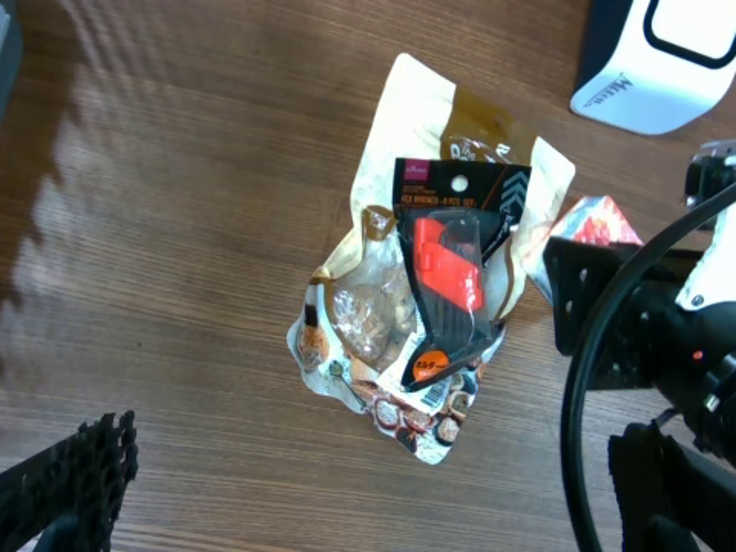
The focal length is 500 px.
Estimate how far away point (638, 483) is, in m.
0.086
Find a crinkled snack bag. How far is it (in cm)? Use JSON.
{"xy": [359, 331], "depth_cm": 28.9}
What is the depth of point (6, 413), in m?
0.273
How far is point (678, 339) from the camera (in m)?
0.228
